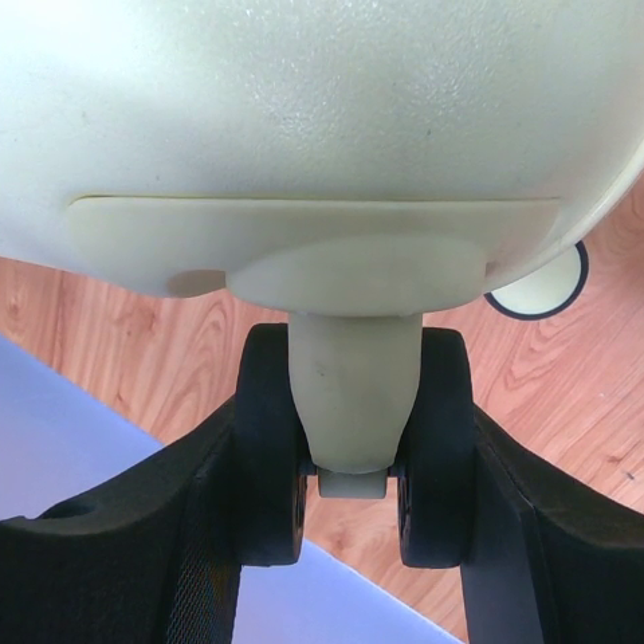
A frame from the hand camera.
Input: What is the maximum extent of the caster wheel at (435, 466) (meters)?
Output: It's 0.047 meters long.
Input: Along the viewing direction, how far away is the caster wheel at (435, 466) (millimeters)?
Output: Roughly 106 millimeters.
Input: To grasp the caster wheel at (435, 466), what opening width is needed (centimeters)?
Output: roughly 1.4 centimeters
